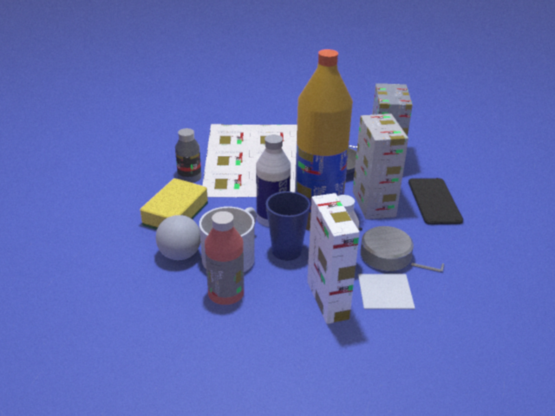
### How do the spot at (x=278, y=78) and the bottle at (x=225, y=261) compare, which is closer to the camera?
bottle at (x=225, y=261)

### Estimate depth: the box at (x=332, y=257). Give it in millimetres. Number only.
817

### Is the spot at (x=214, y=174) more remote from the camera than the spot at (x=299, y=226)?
yes

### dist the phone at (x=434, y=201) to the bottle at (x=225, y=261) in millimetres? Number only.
467

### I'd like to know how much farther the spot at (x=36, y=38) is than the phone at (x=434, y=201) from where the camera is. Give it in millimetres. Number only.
699

